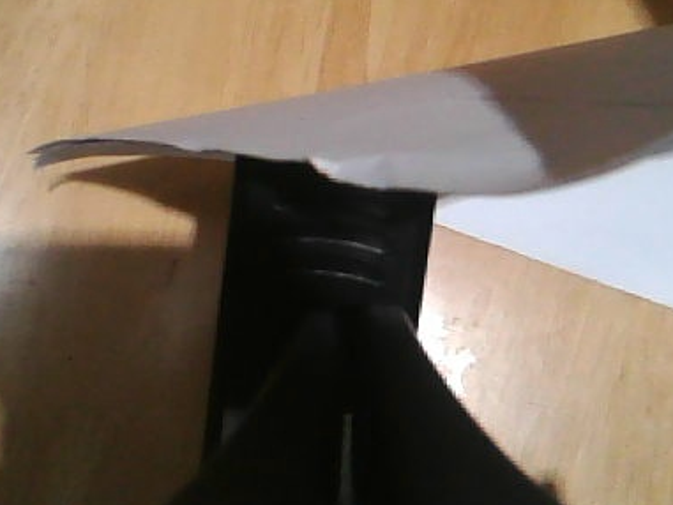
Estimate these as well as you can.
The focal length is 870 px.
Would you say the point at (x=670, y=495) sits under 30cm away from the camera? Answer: yes
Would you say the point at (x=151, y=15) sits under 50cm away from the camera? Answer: yes
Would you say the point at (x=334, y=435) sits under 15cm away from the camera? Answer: yes
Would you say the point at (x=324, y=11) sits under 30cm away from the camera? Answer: yes
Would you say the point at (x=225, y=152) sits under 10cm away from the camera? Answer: no
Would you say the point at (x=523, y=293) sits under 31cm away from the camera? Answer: yes
